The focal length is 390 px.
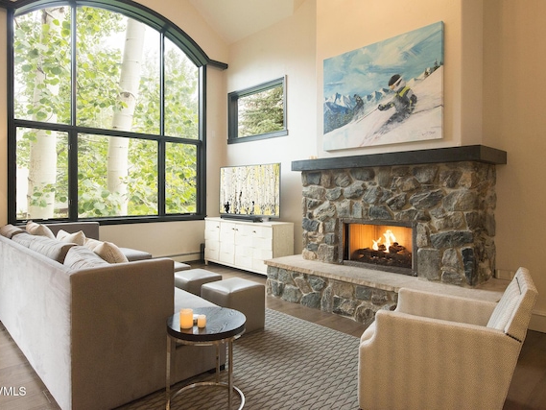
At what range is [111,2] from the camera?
18.5ft

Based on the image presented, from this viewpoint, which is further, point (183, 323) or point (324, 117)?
point (324, 117)

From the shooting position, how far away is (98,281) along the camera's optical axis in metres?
2.00

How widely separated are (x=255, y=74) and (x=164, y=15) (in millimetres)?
1700

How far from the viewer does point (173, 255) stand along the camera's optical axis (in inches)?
252

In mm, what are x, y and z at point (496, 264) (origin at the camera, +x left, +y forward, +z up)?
(-2178, 3842, -580)

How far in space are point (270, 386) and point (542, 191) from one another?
9.65 ft

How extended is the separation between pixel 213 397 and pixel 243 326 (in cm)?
52

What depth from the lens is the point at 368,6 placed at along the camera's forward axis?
4154 mm

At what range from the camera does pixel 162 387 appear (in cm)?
234

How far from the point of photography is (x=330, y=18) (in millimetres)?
4533

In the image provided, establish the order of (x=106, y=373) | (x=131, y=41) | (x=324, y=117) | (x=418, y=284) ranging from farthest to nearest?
(x=131, y=41) > (x=324, y=117) > (x=418, y=284) > (x=106, y=373)

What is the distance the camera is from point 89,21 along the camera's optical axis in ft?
18.3

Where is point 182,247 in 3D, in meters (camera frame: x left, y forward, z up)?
(1.53, 6.53, -0.71)

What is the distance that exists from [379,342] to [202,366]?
45.9 inches

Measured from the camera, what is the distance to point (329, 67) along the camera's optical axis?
4521mm

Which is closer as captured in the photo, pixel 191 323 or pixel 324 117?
pixel 191 323

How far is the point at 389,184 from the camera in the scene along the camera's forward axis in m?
3.99

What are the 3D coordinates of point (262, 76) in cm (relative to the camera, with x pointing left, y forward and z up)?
(17, 625, 207)

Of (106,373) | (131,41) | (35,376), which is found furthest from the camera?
(131,41)

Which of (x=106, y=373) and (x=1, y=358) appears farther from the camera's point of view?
(x=1, y=358)

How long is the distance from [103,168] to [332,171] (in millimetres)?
3461

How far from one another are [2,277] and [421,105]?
4.09m
